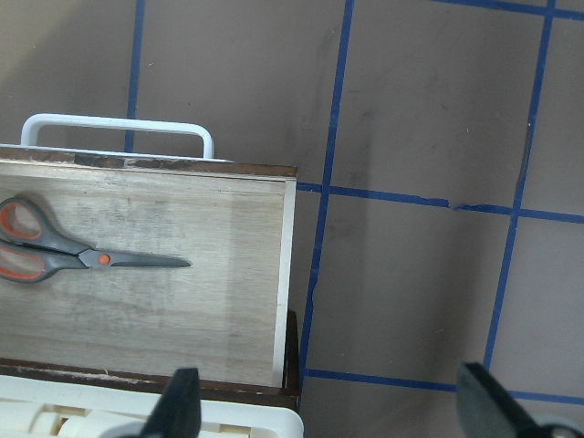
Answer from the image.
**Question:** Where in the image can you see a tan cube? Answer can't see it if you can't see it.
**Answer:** can't see it

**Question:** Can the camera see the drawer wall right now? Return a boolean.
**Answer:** True

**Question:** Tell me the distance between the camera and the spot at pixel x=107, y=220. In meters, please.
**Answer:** About 0.405 m

